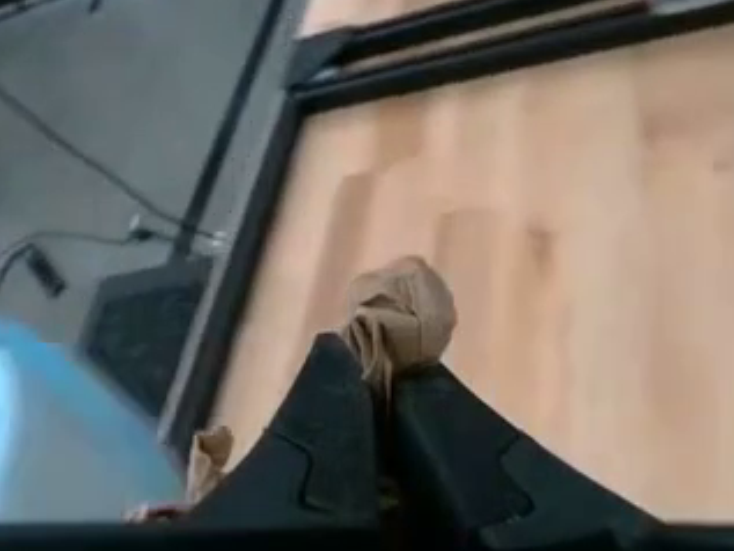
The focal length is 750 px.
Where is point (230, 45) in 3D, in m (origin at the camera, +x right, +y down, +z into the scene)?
(-0.440, -0.739, 2.352)

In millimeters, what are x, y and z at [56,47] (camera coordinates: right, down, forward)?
(-1303, -957, 3018)

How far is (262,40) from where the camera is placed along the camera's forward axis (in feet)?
7.466

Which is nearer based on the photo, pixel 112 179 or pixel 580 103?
pixel 580 103

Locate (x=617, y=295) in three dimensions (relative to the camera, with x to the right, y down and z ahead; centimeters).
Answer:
(13.4, 1.0, 41.7)

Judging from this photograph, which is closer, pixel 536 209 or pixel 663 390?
pixel 663 390

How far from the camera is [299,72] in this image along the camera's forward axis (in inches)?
24.94

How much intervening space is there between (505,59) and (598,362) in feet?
0.810

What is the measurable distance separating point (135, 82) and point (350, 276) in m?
2.273

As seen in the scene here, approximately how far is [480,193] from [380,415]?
16.66 inches

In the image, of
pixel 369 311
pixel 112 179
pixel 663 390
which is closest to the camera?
pixel 369 311

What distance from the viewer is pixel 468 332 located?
0.446 metres

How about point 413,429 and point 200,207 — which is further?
point 200,207

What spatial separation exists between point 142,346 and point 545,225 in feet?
1.880

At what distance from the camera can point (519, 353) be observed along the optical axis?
42.4cm

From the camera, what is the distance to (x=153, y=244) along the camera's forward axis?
1.992 meters

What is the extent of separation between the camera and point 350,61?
629 mm

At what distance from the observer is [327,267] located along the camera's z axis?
0.527 m

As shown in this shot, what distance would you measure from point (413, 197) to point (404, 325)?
1.420 feet

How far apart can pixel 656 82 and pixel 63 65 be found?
288.0cm

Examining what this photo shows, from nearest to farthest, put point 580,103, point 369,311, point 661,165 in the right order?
point 369,311 → point 661,165 → point 580,103

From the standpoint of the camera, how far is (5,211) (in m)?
2.500

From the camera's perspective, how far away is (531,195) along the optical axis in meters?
0.479
